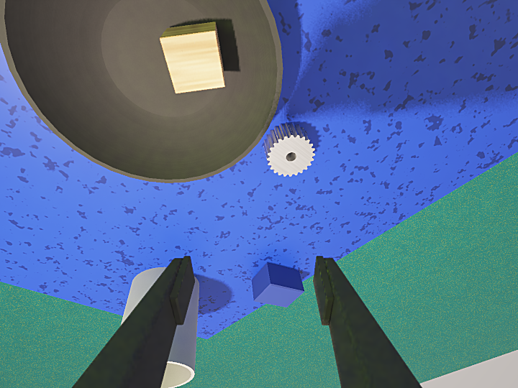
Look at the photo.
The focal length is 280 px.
| axial distance tip to the bowl seen at (x=129, y=85) | 112 mm |
| TCP aim correction toward the spot at pixel (x=159, y=142) | left 68 mm, then up 9 mm |
| the gear seen at (x=286, y=144) left/right of gripper | right |
| the block seen at (x=193, y=57) or the block seen at (x=277, y=285) closer to end-of-arm tool | the block seen at (x=193, y=57) |
| TCP aim correction toward the bowl seen at (x=129, y=85) | left 81 mm, then up 45 mm |
| fingertips to the gear seen at (x=286, y=144) along approach axis | 115 mm |
